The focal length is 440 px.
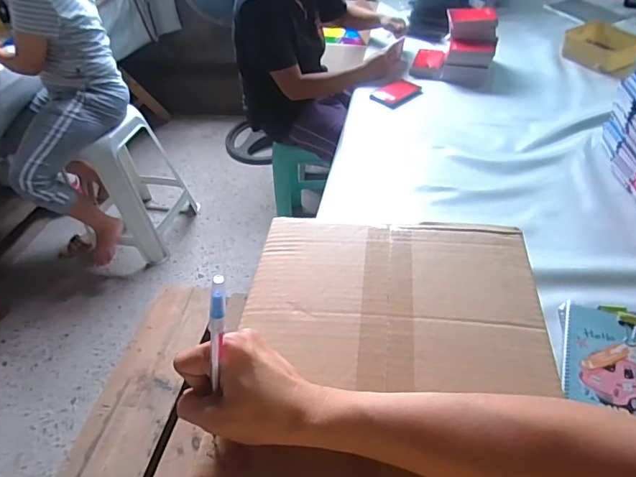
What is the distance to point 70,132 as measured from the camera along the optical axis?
1795mm

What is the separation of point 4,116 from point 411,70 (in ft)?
5.696

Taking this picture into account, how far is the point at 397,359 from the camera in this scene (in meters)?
0.367

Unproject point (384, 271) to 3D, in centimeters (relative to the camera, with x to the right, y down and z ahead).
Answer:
(6.7, 3.3, 43.8)

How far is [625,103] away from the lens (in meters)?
1.005

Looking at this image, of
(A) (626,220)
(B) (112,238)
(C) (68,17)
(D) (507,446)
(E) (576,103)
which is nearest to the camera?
(D) (507,446)

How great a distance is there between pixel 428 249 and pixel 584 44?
143.4 cm

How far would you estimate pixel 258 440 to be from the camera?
0.959 ft

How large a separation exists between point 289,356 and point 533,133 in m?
1.077

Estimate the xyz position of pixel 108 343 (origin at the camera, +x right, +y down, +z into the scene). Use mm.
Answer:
(-940, 470, 2022)

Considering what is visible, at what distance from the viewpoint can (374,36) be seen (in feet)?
5.794

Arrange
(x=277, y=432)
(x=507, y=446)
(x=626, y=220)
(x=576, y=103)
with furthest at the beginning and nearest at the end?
(x=576, y=103) → (x=626, y=220) → (x=277, y=432) → (x=507, y=446)

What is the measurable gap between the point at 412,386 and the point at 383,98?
1.174 meters

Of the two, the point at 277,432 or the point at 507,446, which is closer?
the point at 507,446

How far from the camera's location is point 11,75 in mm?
1953

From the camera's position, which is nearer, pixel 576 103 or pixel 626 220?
pixel 626 220

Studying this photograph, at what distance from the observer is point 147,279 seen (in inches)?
89.11

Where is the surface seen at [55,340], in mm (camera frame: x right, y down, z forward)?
(-1186, 461, 2049)

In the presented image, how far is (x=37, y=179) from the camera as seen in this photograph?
1.792 m

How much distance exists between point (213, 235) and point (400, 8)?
147.1cm

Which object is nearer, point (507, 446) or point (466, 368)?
point (507, 446)

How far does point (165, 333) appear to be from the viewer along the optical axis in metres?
1.704

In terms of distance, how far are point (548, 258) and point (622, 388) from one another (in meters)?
0.319
